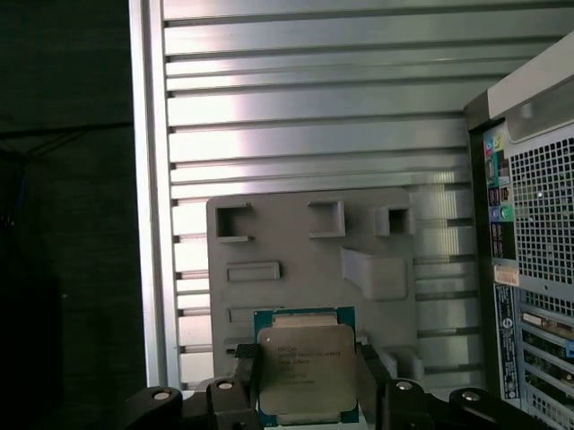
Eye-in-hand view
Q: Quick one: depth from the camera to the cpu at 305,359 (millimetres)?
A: It's about 153 mm away.
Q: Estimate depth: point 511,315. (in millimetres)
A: Roughly 367 mm.
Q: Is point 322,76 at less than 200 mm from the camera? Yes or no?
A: no
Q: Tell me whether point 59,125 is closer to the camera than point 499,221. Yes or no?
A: no
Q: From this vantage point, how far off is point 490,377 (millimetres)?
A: Depth: 371 mm.
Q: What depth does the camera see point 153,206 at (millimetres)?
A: 388 mm from the camera.
